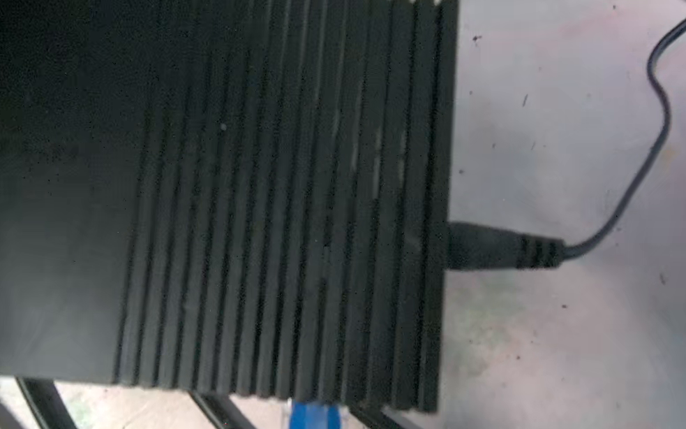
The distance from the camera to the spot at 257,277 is 0.070 m.
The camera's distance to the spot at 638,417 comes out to 0.143 m.
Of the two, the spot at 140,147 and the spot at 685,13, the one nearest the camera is the spot at 140,147.
